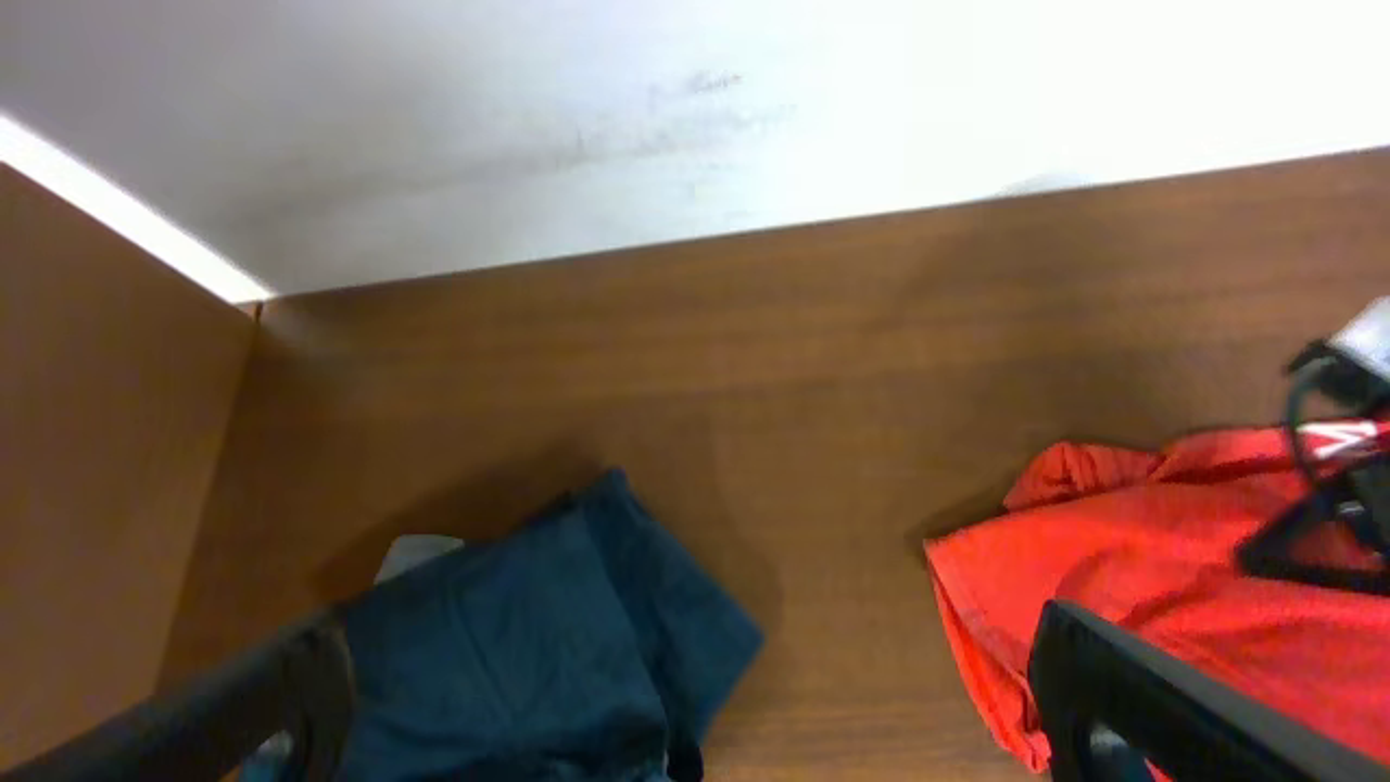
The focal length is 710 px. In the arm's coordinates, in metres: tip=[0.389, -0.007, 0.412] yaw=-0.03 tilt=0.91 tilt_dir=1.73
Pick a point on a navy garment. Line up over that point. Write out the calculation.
Navy garment: pixel (522, 631)
Where the gripper would land: (835, 703)
Error right in the image ≈ -0.193 m
Error up in the image ≈ 0.040 m
Image right, in the arm's axes = (cos(yaw), sin(yaw)) = (cos(-0.03), sin(-0.03)) = (1.000, -0.030)
Image up, in the arm's axes = (-sin(yaw), cos(yaw)) = (0.030, 1.000)
Move = error right × image right + error up × image up = -0.193 × (1.000, -0.030) + 0.040 × (0.030, 1.000) = (-0.192, 0.046) m
New position = tip + move = (0.389, -0.007) + (-0.192, 0.046) = (0.197, 0.039) m
Distance to move = √((-0.192)² + 0.046²) = 0.197 m
Lined up before moving (within 0.02 m)? 0.197 ≥ 0.02, so no
